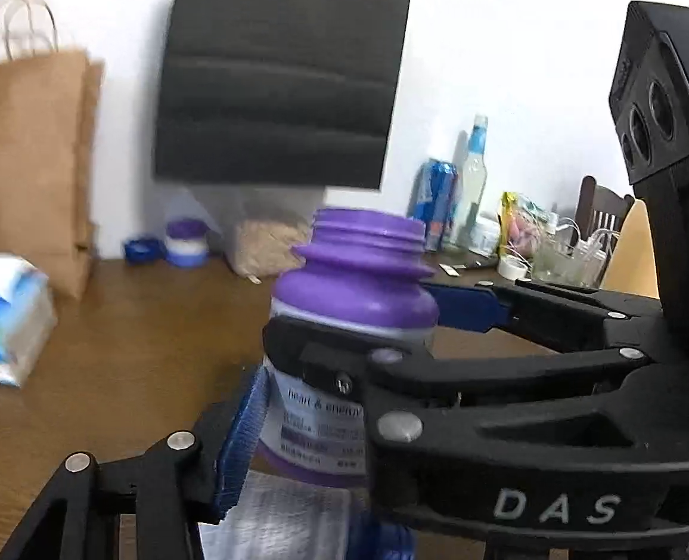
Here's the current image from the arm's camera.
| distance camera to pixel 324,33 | 344 mm. |
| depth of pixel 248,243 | 444 mm. |
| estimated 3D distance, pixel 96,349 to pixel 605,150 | 1238 mm. |
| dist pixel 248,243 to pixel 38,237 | 268 mm. |
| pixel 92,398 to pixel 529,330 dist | 287 mm. |
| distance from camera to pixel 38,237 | 312 mm. |
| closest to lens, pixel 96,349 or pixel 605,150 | Pixel 96,349. |
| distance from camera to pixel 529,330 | 146 mm. |
